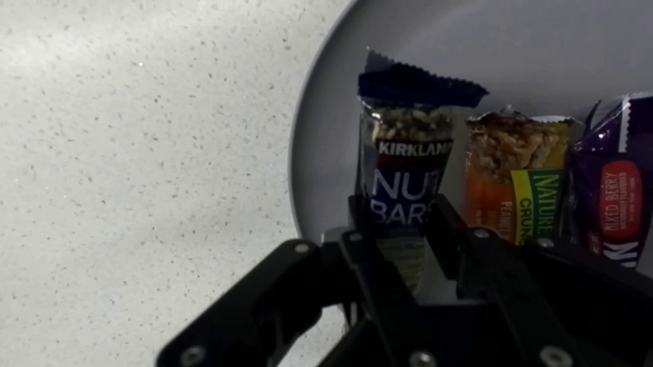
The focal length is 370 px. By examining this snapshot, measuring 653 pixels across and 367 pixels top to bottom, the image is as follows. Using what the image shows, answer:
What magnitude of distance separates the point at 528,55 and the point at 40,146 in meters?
0.30

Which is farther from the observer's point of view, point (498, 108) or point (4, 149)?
point (4, 149)

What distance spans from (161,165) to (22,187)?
0.11 metres

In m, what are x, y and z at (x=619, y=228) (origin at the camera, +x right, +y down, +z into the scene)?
(0.135, 0.023, 0.174)

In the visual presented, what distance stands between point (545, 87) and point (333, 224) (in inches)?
5.38

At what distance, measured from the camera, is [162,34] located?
21.4 cm

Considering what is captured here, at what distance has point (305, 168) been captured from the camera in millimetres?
212

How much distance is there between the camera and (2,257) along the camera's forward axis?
273 millimetres

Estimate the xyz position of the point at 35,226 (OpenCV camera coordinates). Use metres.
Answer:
(-0.207, 0.033, 0.262)

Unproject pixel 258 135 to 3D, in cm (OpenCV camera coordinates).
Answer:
(-4.3, -2.6, 22.3)

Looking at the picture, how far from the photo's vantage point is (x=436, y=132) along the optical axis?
0.13 metres

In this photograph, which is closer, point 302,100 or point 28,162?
point 302,100

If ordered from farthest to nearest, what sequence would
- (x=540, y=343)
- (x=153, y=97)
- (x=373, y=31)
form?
(x=153, y=97) → (x=373, y=31) → (x=540, y=343)

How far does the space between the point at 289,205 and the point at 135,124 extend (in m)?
0.11

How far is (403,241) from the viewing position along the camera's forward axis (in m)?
0.15

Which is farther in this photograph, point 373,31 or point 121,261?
point 121,261

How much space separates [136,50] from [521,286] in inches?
9.01

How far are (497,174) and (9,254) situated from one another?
331 mm

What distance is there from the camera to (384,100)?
129 mm

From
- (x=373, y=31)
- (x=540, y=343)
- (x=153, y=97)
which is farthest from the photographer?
(x=153, y=97)

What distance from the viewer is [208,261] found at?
25.2 centimetres

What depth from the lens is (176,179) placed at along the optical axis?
0.24 meters

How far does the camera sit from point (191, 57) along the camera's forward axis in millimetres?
216
